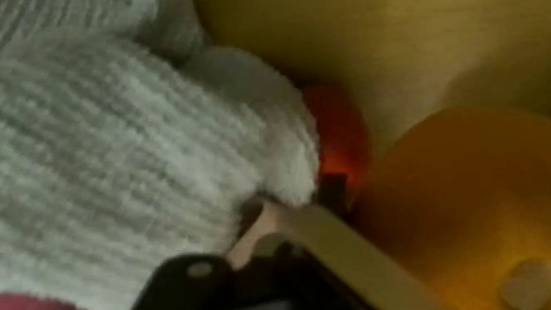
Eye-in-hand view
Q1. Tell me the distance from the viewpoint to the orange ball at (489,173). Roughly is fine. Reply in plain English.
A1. Roughly 13 centimeters from the viewpoint.

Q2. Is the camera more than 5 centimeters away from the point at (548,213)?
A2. Yes.

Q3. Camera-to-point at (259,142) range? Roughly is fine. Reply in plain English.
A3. The point at (259,142) sits about 21 centimeters away.

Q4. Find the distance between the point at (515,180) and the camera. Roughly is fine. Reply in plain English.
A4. Close to 13 centimeters.

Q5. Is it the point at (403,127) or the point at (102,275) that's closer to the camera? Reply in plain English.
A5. That's the point at (102,275).

